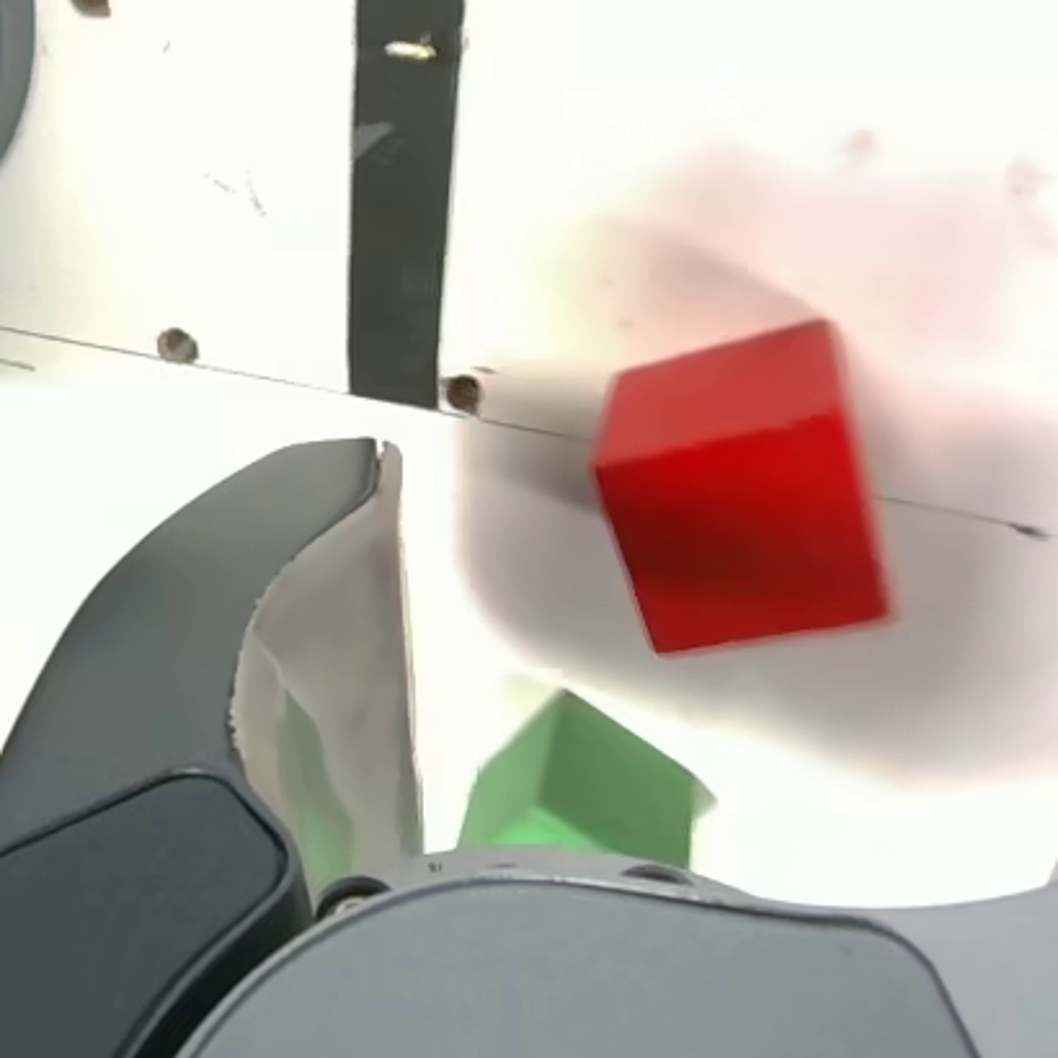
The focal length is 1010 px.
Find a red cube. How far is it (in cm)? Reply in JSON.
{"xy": [747, 483], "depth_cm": 15.9}
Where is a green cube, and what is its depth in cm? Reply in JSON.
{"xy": [587, 793], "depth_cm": 22.2}
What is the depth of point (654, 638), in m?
0.180
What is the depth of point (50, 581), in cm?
27.6
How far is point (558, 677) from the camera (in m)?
0.242
